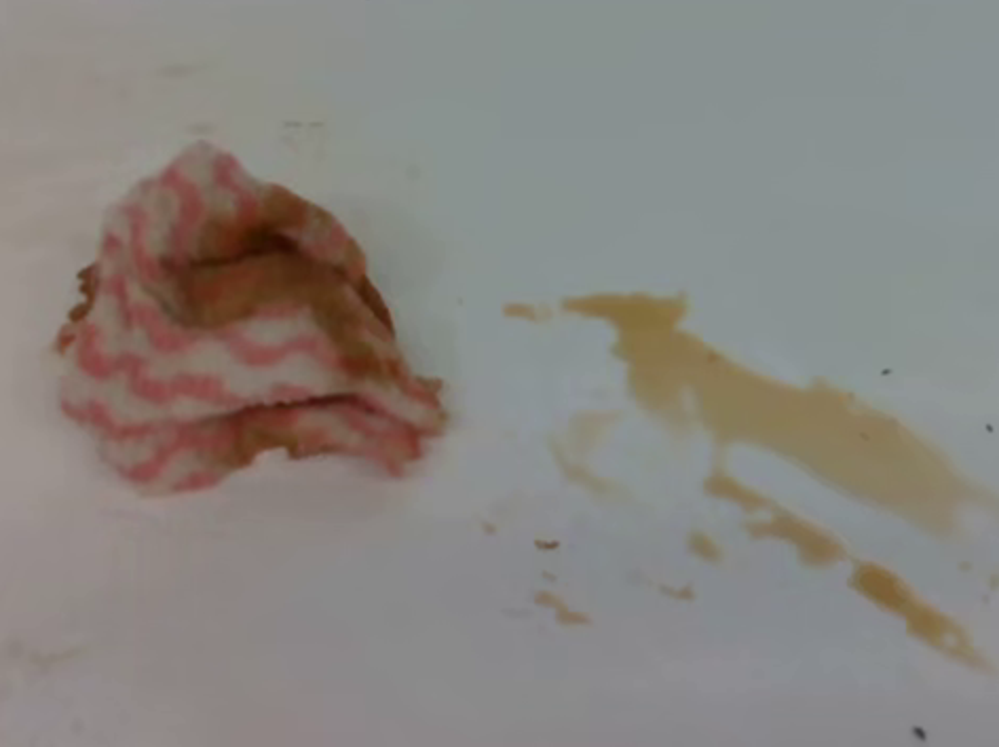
**Question:** How far are the streaked stain at column 786, row 418 and the rag at column 222, row 326 from each other?
**Answer:** 0.176 m.

**Question:** open gripper how much for the rag?
**Answer:** 0.096 m.

**Question:** If I'm looking through this camera, how far away is the rag?
**Answer:** 0.363 m.

